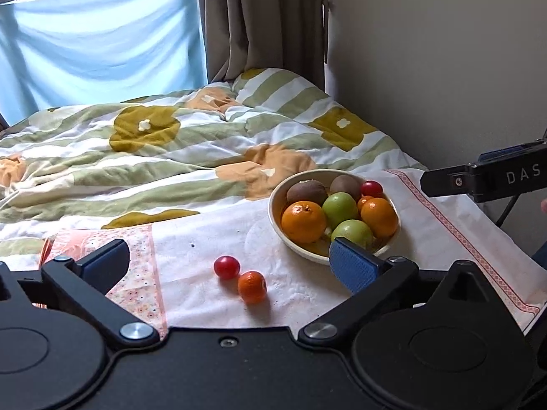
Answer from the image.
At which pixel can you see the cream bowl, and how far away, in millimeters? It may not be in the frame, in which case answer 'absent'.
=> (278, 230), 406 millimetres
To grasp the red tomato at pixel (226, 266), what opening width is needed? I need it in millimeters. Tell me briefly. It may not be in the frame, in which case answer 'absent'.
=> The true width of the red tomato at pixel (226, 266) is 34 millimetres.
At which pixel can you see any cloth, and how far away, in millimeters? It may not be in the frame, in which case answer 'absent'.
=> (276, 290), 368 millimetres
